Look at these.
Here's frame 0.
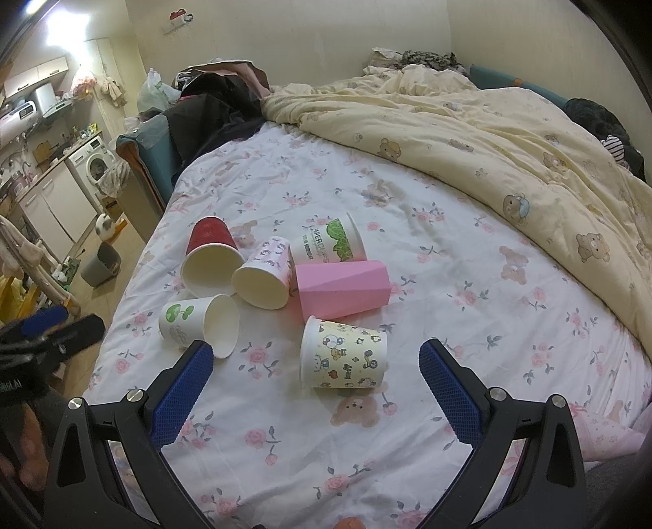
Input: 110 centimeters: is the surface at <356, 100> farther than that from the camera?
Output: nope
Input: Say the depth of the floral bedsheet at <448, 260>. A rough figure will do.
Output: 31 centimeters
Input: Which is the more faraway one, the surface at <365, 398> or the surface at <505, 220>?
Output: the surface at <505, 220>
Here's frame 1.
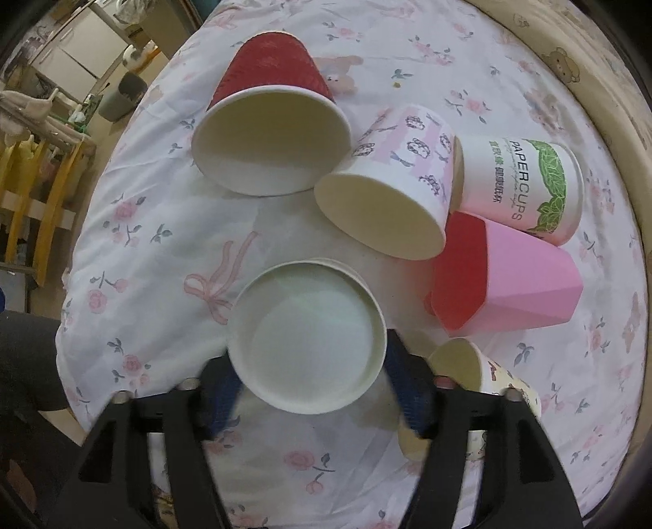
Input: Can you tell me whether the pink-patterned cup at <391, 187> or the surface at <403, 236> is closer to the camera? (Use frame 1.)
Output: the pink-patterned cup at <391, 187>
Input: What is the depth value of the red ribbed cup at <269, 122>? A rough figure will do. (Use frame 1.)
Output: 10 centimeters
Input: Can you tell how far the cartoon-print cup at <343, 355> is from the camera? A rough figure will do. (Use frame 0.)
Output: 20 centimeters
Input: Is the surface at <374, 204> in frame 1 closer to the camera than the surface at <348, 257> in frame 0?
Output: yep
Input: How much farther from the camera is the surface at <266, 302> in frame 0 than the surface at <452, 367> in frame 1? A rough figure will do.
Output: 19 centimeters
